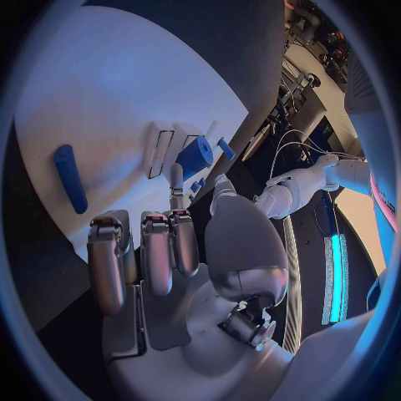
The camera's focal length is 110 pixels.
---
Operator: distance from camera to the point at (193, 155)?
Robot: 114 mm
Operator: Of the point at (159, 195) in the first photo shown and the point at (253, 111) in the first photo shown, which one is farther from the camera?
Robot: the point at (253, 111) in the first photo shown
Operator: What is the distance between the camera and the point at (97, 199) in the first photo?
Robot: 91 mm
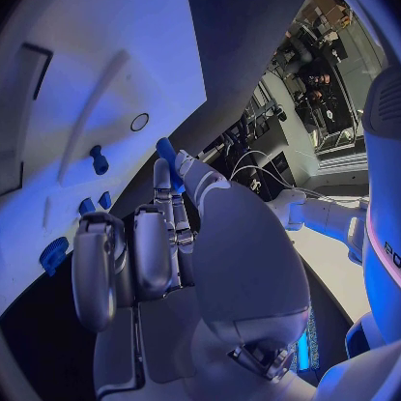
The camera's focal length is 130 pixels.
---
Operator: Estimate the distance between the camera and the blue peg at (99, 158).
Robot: 91 mm
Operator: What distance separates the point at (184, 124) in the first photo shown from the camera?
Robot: 121 mm
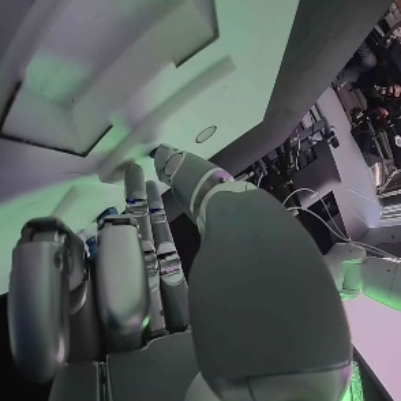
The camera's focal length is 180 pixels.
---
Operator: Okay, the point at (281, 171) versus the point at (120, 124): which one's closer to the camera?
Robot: the point at (120, 124)
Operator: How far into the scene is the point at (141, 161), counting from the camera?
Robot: 135 mm
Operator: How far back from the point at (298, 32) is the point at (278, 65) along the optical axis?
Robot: 29 mm
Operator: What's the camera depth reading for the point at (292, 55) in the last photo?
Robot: 132 mm
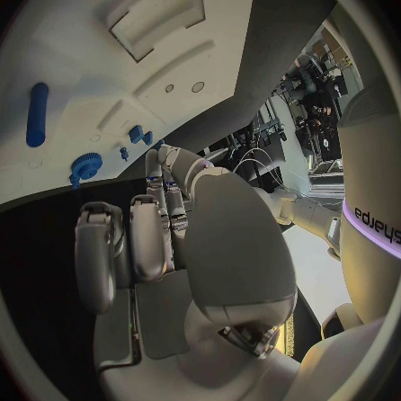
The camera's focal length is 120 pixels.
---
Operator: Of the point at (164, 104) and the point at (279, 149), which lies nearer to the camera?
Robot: the point at (164, 104)
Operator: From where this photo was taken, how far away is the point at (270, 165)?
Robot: 1405 mm
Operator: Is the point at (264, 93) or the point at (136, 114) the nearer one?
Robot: the point at (136, 114)
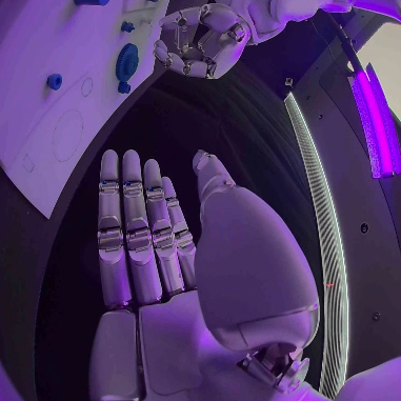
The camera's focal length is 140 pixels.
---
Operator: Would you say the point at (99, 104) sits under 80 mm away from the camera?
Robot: nope
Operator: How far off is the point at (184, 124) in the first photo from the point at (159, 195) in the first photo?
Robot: 117 mm
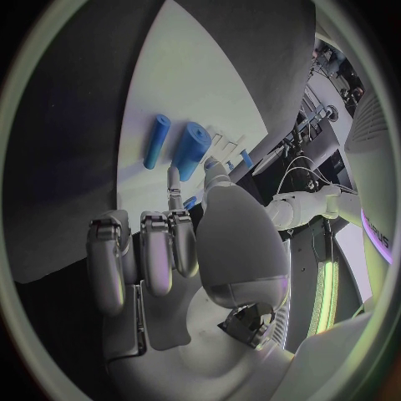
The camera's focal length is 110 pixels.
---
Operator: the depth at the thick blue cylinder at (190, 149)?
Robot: 117 mm
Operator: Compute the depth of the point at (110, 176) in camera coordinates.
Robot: 110 mm
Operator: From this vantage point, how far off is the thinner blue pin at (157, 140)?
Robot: 93 mm
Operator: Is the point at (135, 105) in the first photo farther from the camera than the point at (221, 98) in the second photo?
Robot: nope
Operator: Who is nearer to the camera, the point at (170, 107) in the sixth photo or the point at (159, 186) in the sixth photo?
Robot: the point at (170, 107) in the sixth photo
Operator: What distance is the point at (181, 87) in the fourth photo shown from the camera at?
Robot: 142 mm
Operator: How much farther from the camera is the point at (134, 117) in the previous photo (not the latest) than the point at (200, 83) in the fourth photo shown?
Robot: 203 mm
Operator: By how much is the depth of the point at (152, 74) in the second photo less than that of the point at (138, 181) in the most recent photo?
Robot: 62 mm
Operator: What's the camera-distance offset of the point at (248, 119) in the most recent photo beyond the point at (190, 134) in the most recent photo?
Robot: 68 mm
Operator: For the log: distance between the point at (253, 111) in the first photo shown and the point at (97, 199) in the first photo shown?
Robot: 403 mm
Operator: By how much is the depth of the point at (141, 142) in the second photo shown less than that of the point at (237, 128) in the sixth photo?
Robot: 25 mm
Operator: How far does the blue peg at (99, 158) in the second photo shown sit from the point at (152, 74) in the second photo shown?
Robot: 71 mm
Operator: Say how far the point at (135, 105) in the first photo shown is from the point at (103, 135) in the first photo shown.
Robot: 31 mm
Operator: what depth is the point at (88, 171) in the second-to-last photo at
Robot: 245 mm
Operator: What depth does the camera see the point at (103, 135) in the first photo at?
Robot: 62 mm
